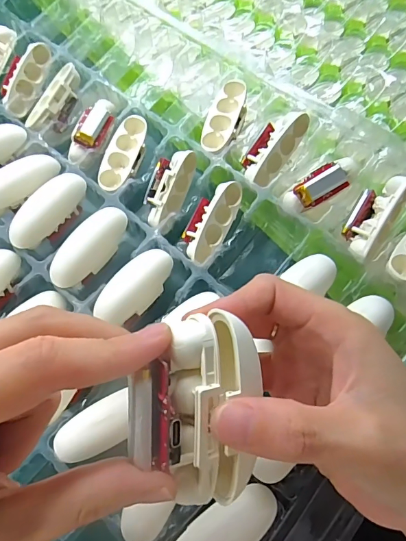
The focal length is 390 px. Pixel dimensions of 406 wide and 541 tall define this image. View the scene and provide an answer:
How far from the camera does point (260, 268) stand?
289mm

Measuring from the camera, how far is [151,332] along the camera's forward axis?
0.123 m

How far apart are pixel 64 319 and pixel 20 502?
2.06 inches

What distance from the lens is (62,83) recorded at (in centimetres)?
31.9

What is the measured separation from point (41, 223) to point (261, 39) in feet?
0.987

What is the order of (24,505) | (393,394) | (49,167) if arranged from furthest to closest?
(49,167) → (393,394) → (24,505)

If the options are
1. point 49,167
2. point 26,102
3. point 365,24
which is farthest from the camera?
point 365,24

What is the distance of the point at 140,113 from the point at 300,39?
8.25 inches

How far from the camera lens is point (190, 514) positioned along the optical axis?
0.703 ft

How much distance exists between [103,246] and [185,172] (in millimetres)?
83

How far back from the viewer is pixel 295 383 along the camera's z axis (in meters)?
0.172

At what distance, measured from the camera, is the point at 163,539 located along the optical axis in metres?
0.208

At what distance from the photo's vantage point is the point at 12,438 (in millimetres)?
133

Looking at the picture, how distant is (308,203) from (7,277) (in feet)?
0.709

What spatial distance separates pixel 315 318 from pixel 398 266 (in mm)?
133

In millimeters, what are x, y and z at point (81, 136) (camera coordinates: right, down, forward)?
(-94, -104, 302)

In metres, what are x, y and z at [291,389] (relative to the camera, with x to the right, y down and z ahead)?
(0.039, 0.053, 0.173)

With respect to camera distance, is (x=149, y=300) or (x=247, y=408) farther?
(x=149, y=300)

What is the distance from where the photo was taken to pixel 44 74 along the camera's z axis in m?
0.342

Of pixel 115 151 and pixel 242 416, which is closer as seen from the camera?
pixel 242 416

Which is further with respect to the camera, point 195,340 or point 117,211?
point 117,211

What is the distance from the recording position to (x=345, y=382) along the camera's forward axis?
0.139 metres

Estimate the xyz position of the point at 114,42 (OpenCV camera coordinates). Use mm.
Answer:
(-83, -214, 364)
